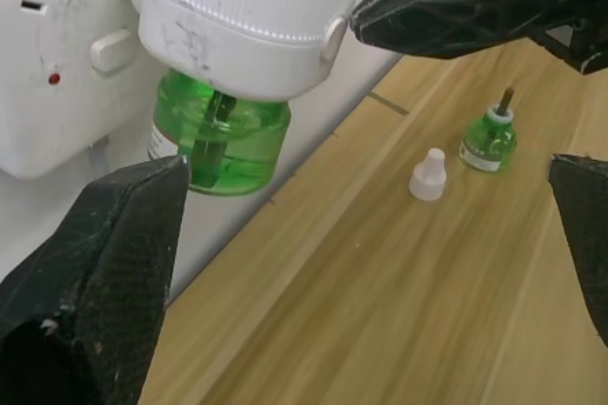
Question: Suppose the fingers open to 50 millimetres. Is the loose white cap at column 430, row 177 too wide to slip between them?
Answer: no

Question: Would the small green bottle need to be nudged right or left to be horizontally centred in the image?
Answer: left

